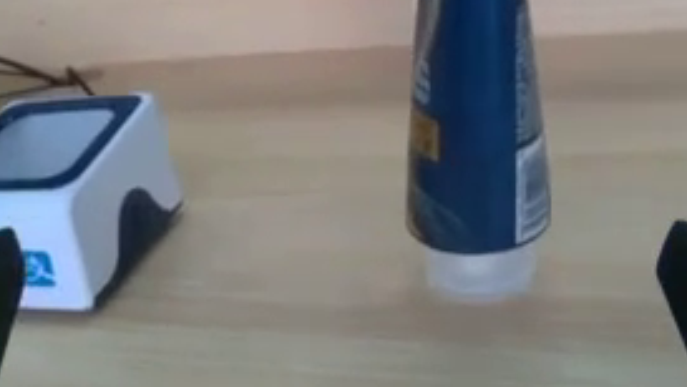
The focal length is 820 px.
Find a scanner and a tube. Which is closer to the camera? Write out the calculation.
Scanner: pixel (44, 199), depth ≈ 35.5 cm
Tube: pixel (476, 61), depth ≈ 27.5 cm
Comparison: 27.5 < 35.5
Closer to the camera: tube
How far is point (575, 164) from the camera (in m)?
0.428
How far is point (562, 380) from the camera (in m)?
0.289
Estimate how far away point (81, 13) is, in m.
0.737
